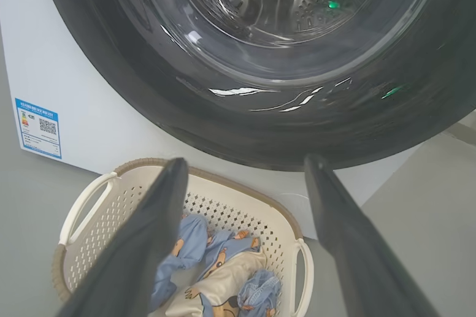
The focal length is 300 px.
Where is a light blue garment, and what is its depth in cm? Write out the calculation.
Pixel: (258, 294)
Edge pixels: (240, 290), (266, 315)
Apparent span = sqrt((266 - 240)^2 + (315 - 290)^2) = 36 px
Physical span: about 5.1 cm
Depth = focal length * physical span / apparent span = 300 * 5.1 / 36 = 42.5 cm
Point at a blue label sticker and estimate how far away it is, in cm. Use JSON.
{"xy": [37, 119], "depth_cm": 47.2}
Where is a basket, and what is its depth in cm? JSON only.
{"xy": [234, 206], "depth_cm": 50.3}
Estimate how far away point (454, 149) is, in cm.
126.7
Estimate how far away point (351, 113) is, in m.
0.37
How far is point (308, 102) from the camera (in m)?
0.38
